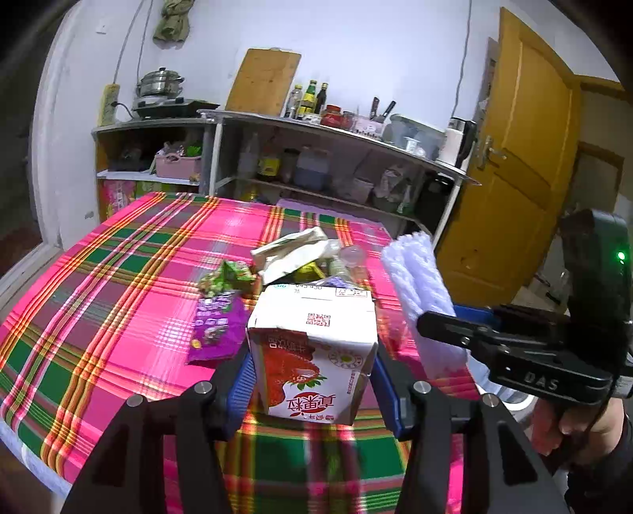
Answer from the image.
1. How far apart, point to point, are the cutting board at x=263, y=80 and the carton at x=312, y=356, in cm? Roughly is fine.
138 centimeters
2. Does the carton have a width larger than 10 centimeters? Return a boolean.
false
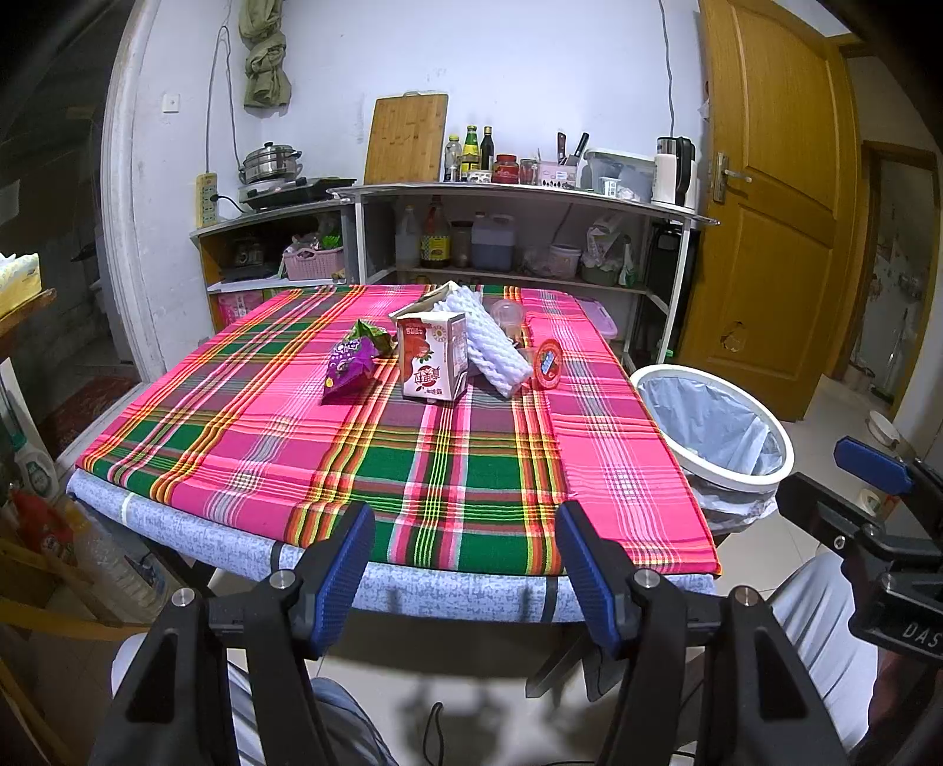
3. How far apart, point to point, are the purple snack wrapper at x=348, y=369 and the worktop at x=249, y=425, in cm? Roughly is fine.
11 centimeters
4. Does the upright drink carton have a width larger than 10 centimeters? Return a boolean.
false
